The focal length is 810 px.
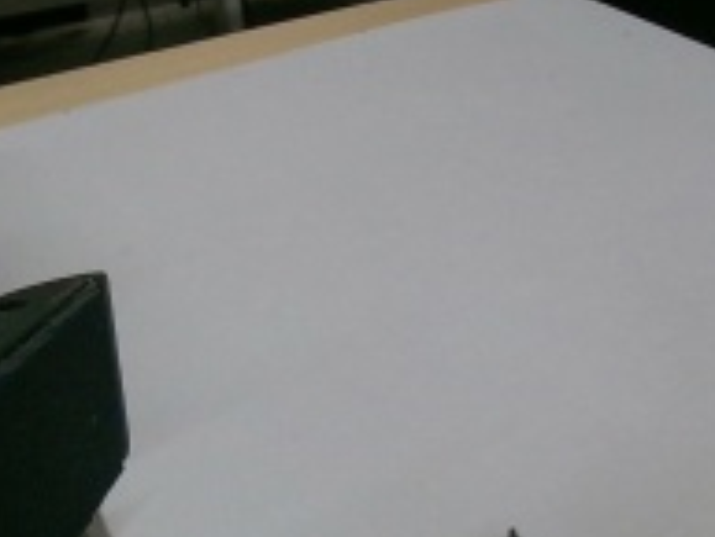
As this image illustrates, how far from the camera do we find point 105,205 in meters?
0.391

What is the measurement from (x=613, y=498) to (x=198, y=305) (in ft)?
0.581

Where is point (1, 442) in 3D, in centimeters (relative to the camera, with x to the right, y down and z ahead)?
(-3.1, 1.5, 7.4)

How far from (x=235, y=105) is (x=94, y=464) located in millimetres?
404

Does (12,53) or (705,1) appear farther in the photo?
(12,53)

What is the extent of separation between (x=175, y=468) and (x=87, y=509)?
0.188 meters

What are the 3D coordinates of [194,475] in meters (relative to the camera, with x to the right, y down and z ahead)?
(-0.052, 0.067, 0.265)

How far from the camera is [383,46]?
1.790 feet

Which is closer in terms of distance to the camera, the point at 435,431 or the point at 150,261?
the point at 435,431

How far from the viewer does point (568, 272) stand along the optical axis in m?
0.347

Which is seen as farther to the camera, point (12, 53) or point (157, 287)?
point (12, 53)

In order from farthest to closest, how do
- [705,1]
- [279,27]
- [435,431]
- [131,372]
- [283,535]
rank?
1. [705,1]
2. [279,27]
3. [131,372]
4. [435,431]
5. [283,535]

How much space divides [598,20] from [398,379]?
0.407 metres

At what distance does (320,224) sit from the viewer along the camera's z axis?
37.8cm

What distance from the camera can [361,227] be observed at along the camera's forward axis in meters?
0.376

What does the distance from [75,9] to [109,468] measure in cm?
227.4

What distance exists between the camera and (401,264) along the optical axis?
0.353m

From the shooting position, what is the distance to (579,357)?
0.305 meters

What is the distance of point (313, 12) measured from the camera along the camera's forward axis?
7.620ft

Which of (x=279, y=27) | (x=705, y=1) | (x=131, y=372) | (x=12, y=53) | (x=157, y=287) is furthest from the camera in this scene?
(x=12, y=53)

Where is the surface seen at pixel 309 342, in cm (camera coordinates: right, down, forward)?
(-1.7, 2.9, 31.4)

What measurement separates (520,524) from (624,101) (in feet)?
1.051

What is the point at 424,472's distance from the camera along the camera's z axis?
0.863 feet
